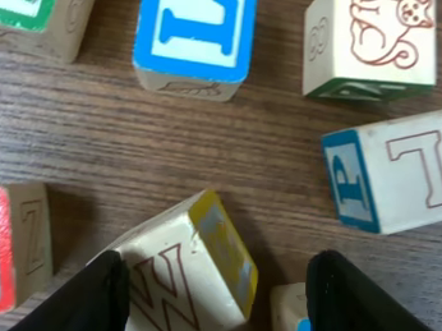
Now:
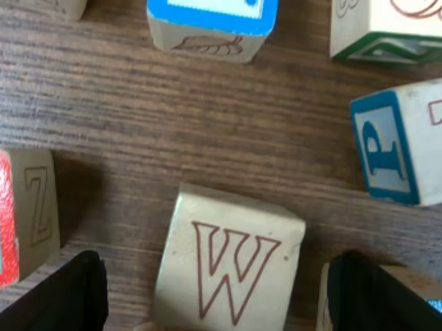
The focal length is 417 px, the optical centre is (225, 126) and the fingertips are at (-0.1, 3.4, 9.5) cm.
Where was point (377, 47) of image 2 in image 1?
[343, 89]
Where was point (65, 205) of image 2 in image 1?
[58, 234]
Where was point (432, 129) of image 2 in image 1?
[390, 165]
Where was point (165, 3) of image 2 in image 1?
[149, 53]
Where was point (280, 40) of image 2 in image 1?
[257, 79]
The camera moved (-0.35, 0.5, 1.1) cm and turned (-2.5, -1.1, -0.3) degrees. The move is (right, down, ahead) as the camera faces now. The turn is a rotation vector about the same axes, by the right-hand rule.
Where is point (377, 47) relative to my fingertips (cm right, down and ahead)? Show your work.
Same point in image 1: (343, 89)
Lens distortion: small
With the camera's turn undone = (343, 89) rotated by (2.5, 1.1, 0.3) degrees = (353, 71)
Shift in x = 353 - 377 = -24 px
Pixels from centre = 353 - 225 = 128 px
Depth = (focal length * move right - pixels from centre * move ahead) / shift = (417 * (-0.35) - 128 * 1.1) / (-24) = (-145.95 - 140.8) / (-24) = -286.75 / (-24) = 11.9 cm
Right of the camera = (x - centre x) * depth / focal length = (377 - 225) * 11.9 / 417 = 4.3 cm
Down from the camera = (y - centre y) * depth / focal length = (47 - 126) * 11.9 / 417 = -2.3 cm
From the fingertips = (right, down, depth) - fingertips = (4.3, -2.3, 11.9) - (-0.1, 3.4, 9.5) = (4.4, -5.7, 2.4) cm
Between the fingers? no
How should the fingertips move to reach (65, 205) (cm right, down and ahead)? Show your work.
Same point in image 1: (58, 234)
Lens distortion: small
With the camera's turn undone = (58, 234) rotated by (2.5, 1.1, 0.3) degrees = (68, 213)
Shift in y = 213 - 205 = 8 px, too small to triangulate
Depth ~ 12.0 cm
Right of the camera = (x - centre x) * depth / focal length = (65 - 225) * 12.0 / 417 = -4.6 cm
Down from the camera = (y - centre y) * depth / focal length = (205 - 126) * 12.0 / 417 = 2.3 cm
From the fingertips = (right, down, depth) - fingertips = (-4.6, 2.3, 12.0) - (-0.1, 3.4, 9.5) = (-4.5, -1.1, 2.5) cm
Between the fingers? no
